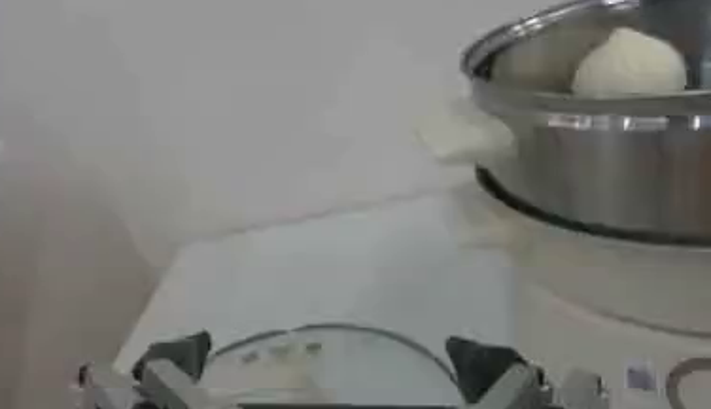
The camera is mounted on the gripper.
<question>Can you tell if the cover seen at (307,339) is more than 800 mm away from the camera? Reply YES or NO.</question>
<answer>NO.</answer>
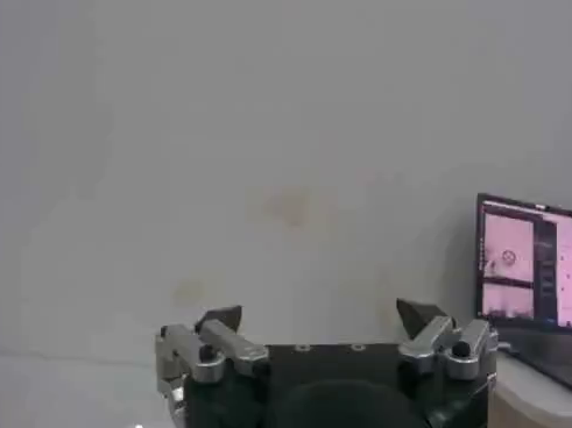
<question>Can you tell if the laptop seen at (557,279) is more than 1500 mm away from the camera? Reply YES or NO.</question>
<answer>NO.</answer>
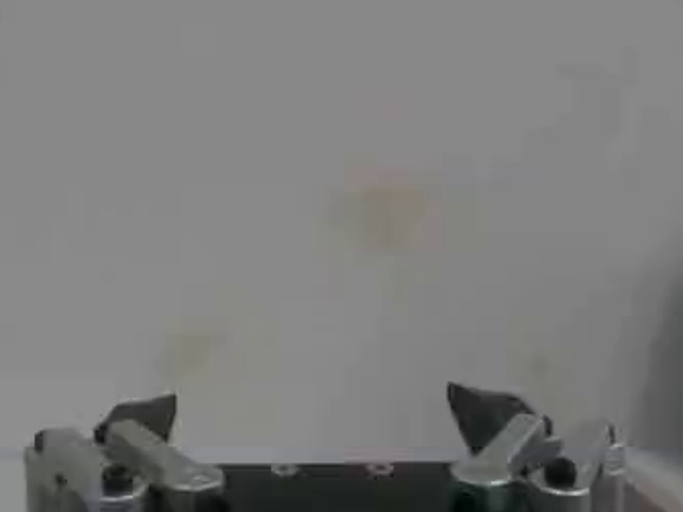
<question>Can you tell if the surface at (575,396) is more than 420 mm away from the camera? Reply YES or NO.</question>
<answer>YES.</answer>
